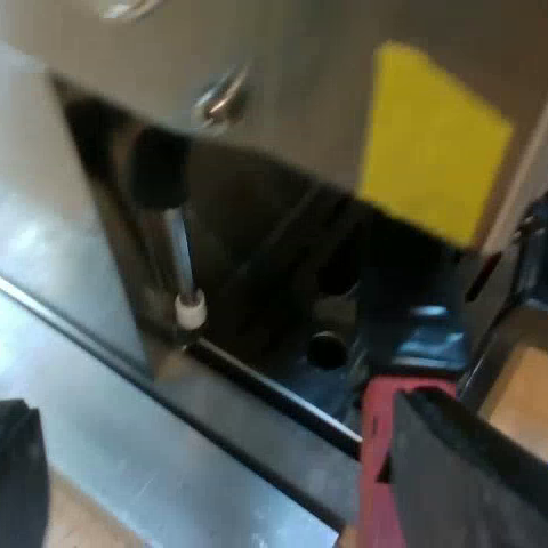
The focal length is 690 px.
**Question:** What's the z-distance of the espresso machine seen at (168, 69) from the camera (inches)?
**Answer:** 6.2 inches

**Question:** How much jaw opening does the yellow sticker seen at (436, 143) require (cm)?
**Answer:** 2.6 centimeters

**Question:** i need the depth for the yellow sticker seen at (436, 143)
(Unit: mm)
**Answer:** 128 millimeters

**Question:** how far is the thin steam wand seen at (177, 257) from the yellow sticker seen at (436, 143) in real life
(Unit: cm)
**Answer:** 14.4 centimeters

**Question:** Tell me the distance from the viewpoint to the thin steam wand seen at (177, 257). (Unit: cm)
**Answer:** 26.2 centimeters

